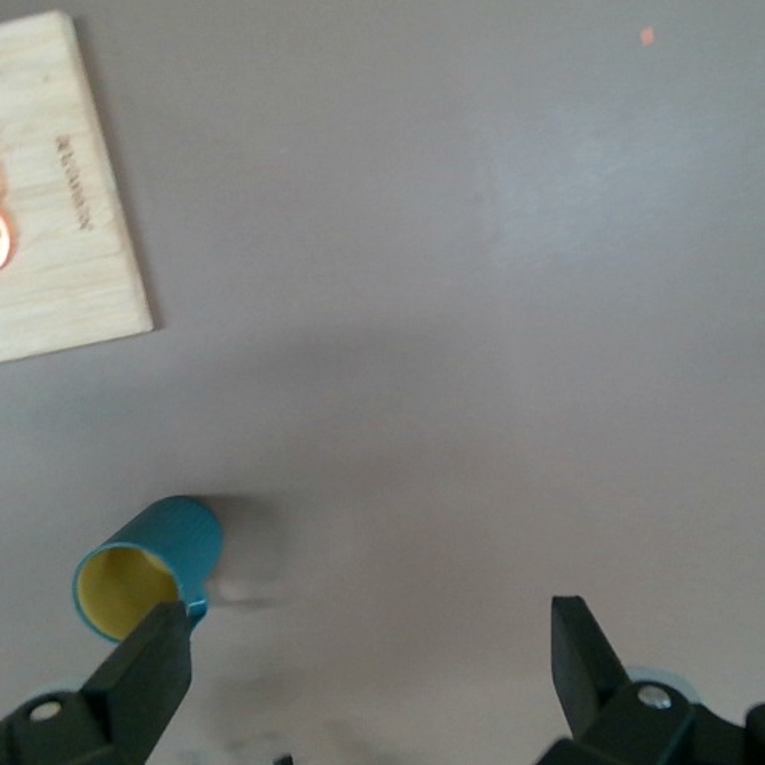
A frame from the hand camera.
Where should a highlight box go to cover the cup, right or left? left
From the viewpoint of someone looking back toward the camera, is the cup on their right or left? right
